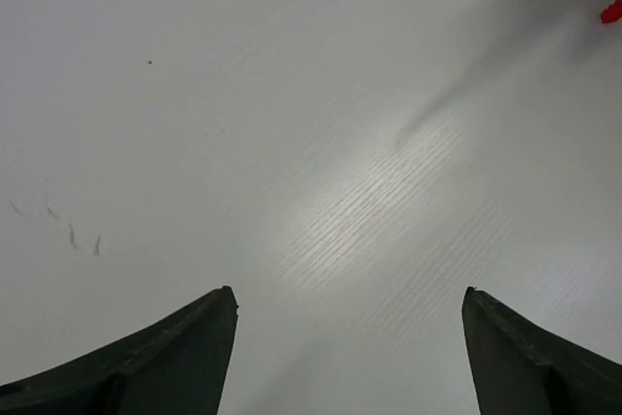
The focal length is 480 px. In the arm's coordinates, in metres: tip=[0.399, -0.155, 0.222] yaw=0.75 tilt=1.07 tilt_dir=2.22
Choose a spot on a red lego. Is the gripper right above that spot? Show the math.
Red lego: at (617, 10)
Where the gripper would land: (306, 321)
Offset right in the picture ~ 0.275 m
Offset up in the picture ~ 0.277 m
Picture right, in the arm's axes = (cos(yaw), sin(yaw)) = (cos(0.75), sin(0.75)) = (0.732, 0.682)
Picture up, in the arm's axes = (-sin(yaw), cos(yaw)) = (-0.682, 0.732)
Move = offset right * picture right + offset up * picture up = 0.275 * (0.732, 0.682) + 0.277 * (-0.682, 0.732) = (0.012, 0.390) m
Goal = tip + move = (0.399, -0.155) + (0.012, 0.390) = (0.411, 0.235) m
Distance to move = sqrt(0.012**2 + 0.390**2) = 0.390 m
Lined up (within 0.02 m)? 0.390 >= 0.02, so no
